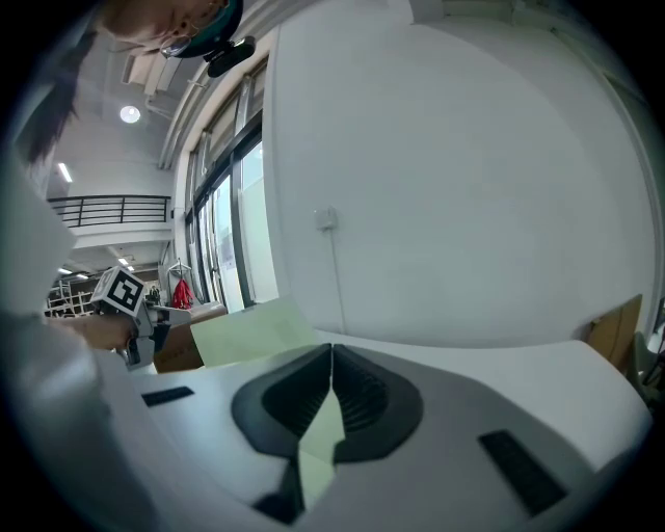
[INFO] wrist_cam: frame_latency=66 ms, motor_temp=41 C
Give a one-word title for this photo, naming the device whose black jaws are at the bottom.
Gripper

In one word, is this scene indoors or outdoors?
Indoors

I'd like the distance from the camera to pixel (x=341, y=165).
58.9 cm

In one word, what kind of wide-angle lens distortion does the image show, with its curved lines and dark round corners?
Fisheye

Report the depth value at pixel (x=213, y=184).
188.9 cm

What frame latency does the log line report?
The log line reports a frame latency of 66 ms.

